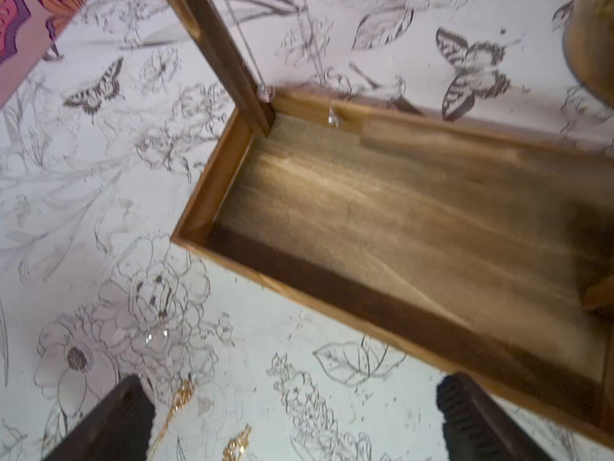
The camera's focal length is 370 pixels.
Straight-line range from the fingertips to the brown wooden jewelry display stand located at (475, 243): 0.212 metres.
